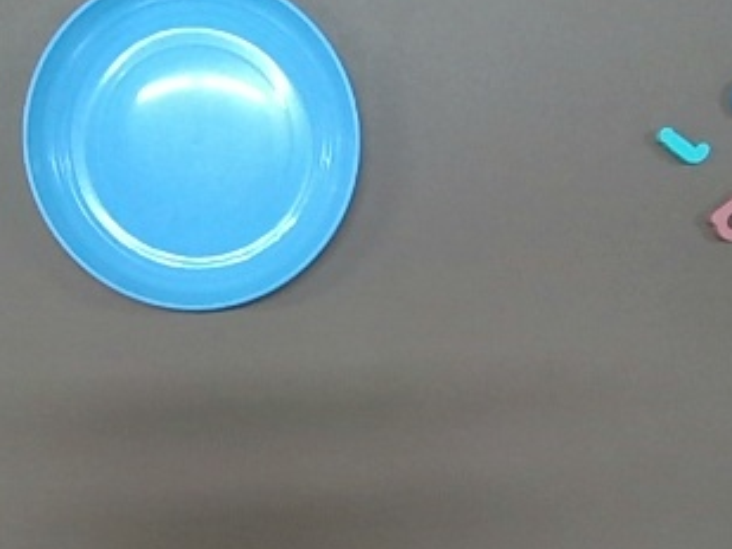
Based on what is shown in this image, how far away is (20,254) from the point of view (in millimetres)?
564

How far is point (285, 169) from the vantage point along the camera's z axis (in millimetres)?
566

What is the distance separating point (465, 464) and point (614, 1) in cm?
30.2

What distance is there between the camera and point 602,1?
0.574m

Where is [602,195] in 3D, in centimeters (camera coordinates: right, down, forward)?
(14.7, -4.8, 58.7)

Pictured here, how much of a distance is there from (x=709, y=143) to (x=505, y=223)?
0.135 metres

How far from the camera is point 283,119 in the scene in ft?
1.849

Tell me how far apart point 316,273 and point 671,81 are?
0.247 metres

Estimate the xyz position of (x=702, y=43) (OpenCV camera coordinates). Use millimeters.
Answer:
(203, -139, 582)

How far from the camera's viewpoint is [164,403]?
22.83 inches

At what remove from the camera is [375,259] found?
1.905ft

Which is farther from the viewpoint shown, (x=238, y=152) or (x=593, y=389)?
(x=593, y=389)

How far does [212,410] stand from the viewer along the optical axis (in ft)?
1.912

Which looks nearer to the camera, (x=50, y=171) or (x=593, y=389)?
(x=50, y=171)

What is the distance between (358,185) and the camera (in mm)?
575

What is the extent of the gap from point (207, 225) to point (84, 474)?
0.182m

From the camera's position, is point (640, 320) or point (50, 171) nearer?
point (50, 171)

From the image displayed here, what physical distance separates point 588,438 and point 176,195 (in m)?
0.308

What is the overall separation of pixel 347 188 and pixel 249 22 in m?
0.113

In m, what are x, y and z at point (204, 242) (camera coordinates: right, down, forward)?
(-0.100, -0.019, 0.568)

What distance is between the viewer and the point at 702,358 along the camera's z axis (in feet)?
1.981
